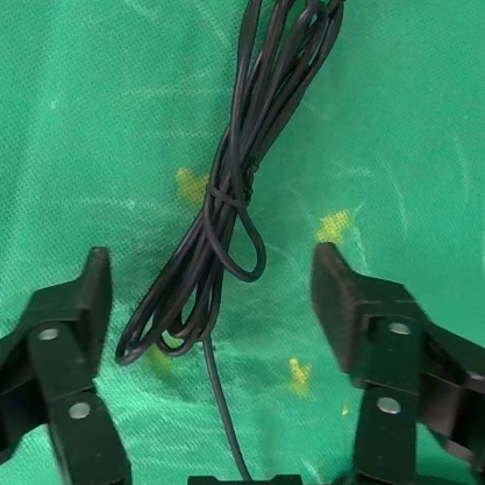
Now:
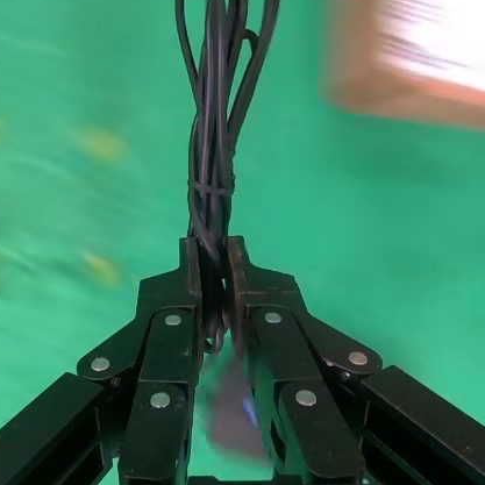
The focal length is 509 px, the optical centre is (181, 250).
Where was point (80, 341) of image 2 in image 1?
[253, 455]
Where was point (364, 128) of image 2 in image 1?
out of view
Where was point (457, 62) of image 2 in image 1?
out of view
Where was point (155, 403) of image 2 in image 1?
on the gripper
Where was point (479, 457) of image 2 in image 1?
on the gripper
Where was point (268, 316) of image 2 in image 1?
on the gripper
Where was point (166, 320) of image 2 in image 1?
on the gripper
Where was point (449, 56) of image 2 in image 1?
out of view
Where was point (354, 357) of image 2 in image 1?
on the gripper
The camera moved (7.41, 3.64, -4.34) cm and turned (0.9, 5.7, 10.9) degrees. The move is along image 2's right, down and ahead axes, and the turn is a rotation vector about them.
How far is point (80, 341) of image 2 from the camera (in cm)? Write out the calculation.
Same point in image 1: (253, 455)
Lens distortion: small
Without the rotation = (253, 455) rotated by (-0.9, -5.7, -10.9) degrees = (240, 449)
Disparity in x = 240 − 80 = 160 px
Pixels from centre = 240 − 181 = 59 px
Depth = (focal length × move right − pixels from centre × move ahead) ÷ disparity = (509 × 7.41 − 59 × (-4.34)) ÷ 160 = (3771.69 − (-256.06)) ÷ 160 = 4027.75 ÷ 160 = 25.2 cm
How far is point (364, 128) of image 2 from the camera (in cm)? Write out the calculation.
Same point in image 1: out of view, so can't triangulate
Depth ≈ 28.7 cm
